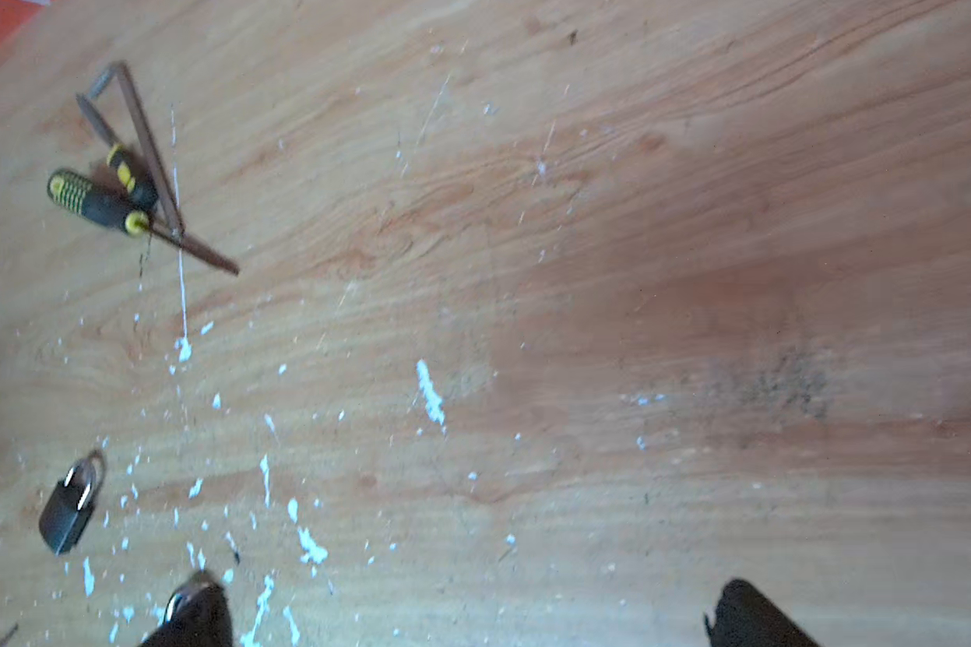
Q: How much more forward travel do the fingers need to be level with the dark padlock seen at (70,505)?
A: 17.6 centimeters
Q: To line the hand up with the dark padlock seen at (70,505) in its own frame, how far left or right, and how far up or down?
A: left: 24.5 centimeters, then down: 15.7 centimeters
